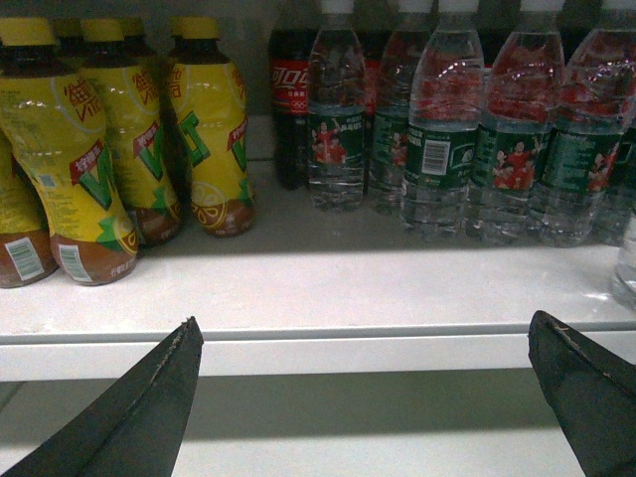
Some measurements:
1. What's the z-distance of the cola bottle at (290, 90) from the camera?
45.8 cm
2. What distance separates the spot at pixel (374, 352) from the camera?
30.8 cm
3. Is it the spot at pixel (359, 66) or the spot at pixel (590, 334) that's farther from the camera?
The spot at pixel (359, 66)
